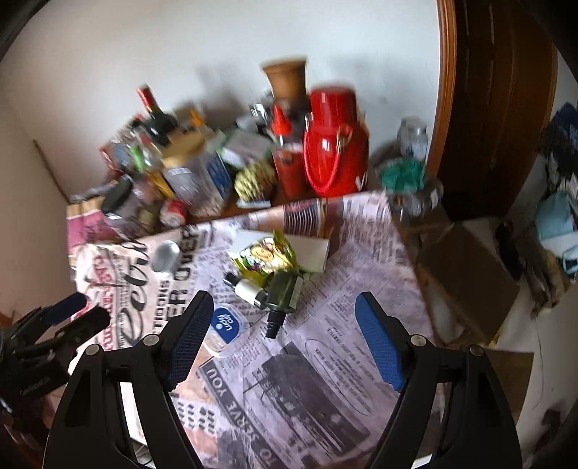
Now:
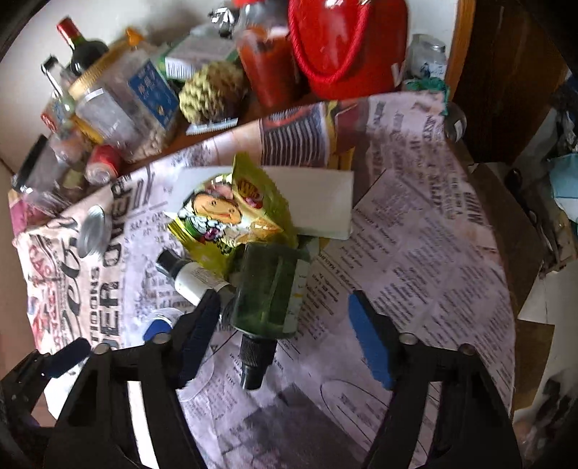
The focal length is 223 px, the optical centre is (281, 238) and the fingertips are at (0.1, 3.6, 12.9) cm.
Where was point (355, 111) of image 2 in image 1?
[336, 205]
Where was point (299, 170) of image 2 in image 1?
[302, 238]
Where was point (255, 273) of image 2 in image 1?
[278, 284]
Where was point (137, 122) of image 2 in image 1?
[205, 192]
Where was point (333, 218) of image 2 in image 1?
[316, 262]
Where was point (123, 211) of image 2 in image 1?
[191, 248]
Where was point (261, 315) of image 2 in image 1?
[279, 302]
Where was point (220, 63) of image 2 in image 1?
[261, 163]
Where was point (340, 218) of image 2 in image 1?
[319, 262]
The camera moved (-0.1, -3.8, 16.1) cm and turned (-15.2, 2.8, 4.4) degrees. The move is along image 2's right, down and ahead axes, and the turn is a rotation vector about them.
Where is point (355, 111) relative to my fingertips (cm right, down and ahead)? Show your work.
Same point in image 1: (336, 205)
Lens distortion: too large to triangulate
Depth ~ 16.3 cm
Right of the camera ~ 6.4 cm
Down from the camera ~ -11.1 cm
Offset = (right, down, depth) - fingertips = (6.4, -11.1, 16.3) - (0.1, 3.6, 12.9) = (6.3, -14.7, 3.4) cm
If I closed now, would that point be between the fingertips? no
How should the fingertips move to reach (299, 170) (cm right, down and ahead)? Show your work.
Same point in image 1: (302, 238)
Lens distortion: small
Corrected for the turn = (302, 238) rotated by (15.2, -2.8, -4.4) degrees = (289, 176)
Shift in x = 289 - 299 = -10 px
Pixels from centre = 289 - 281 = 8 px
Depth = (focal length * move right - pixels from centre * move ahead) / shift = (223 * (-0.1) - 8 * 16.1) / (-10) = (-22.3 - 128.8) / (-10) = -151.1 / (-10) = 15.1 cm
Right of the camera ~ 1.3 cm
Down from the camera ~ -4.8 cm
Offset = (right, down, depth) - fingertips = (1.3, -4.8, 15.1) - (0.1, 3.6, 12.9) = (1.2, -8.4, 2.2) cm
If I closed now, would that point be between the fingertips? no
